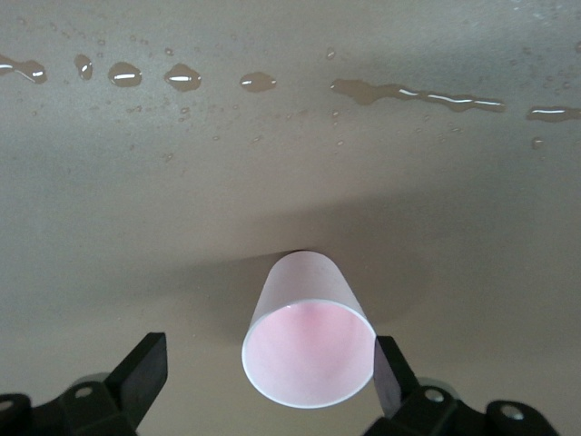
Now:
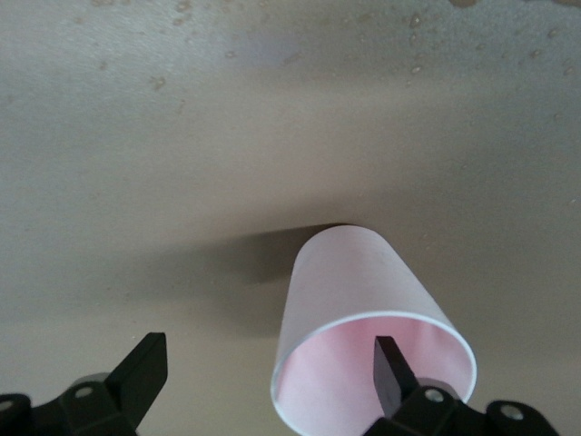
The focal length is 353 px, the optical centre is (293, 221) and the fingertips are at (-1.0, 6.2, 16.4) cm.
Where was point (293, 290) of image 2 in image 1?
[261, 297]
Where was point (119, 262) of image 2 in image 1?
[129, 280]
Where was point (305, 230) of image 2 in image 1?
[274, 255]
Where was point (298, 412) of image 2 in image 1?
[268, 385]
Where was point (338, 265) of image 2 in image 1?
[290, 277]
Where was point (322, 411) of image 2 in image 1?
[284, 383]
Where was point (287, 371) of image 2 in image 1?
[254, 349]
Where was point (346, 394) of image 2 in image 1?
[303, 373]
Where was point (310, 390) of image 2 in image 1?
[275, 367]
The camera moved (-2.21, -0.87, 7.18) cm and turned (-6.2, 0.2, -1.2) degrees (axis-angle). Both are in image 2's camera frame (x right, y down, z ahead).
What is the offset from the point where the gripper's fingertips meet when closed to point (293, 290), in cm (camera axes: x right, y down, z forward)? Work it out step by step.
In image 1: (261, 297)
Lens distortion: small
Without the rotation = (261, 297) rotated by (6.2, -0.2, 1.2) degrees = (259, 257)
Disparity in x = 259 - 293 = -34 px
Pixels from centre = 259 - 293 = -34 px
Depth = (focal length × move right - pixels from centre × move ahead) / disparity = (353 × (-2.21) - (-34) × 7.18) / (-34) = (-780.13 - (-244.12)) / (-34) = -536.01 / (-34) = 15.8 cm
Right of the camera = (x - centre x) × depth / focal length = (293 - 293) × 15.8 / 353 = 0.0 cm
Down from the camera = (y - centre y) × depth / focal length = (290 - 221) × 15.8 / 353 = 3.1 cm
From the fingertips = (right, down, depth) - fingertips = (0.0, 3.1, 15.8) - (-1.0, 6.2, 16.4) = (1.0, -3.1, -0.6) cm
Between the fingers? no
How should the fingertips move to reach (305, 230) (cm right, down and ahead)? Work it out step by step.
In image 1: (274, 255)
Lens distortion: small
Without the rotation = (274, 255) rotated by (6.2, -0.2, 1.2) degrees = (273, 216)
Disparity in x = 273 - 305 = -32 px
Pixels from centre = 273 - 293 = -20 px
Depth = (focal length × move right - pixels from centre × move ahead) / disparity = (353 × (-2.21) - (-20) × 7.18) / (-32) = (-780.13 - (-143.6)) / (-32) = -636.53 / (-32) = 19.9 cm
Right of the camera = (x - centre x) × depth / focal length = (305 - 293) × 19.9 / 353 = 0.7 cm
Down from the camera = (y - centre y) × depth / focal length = (230 - 221) × 19.9 / 353 = 0.5 cm
From the fingertips = (right, down, depth) - fingertips = (0.7, 0.5, 19.9) - (-1.0, 6.2, 16.4) = (1.7, -5.7, 3.5) cm
Between the fingers? no
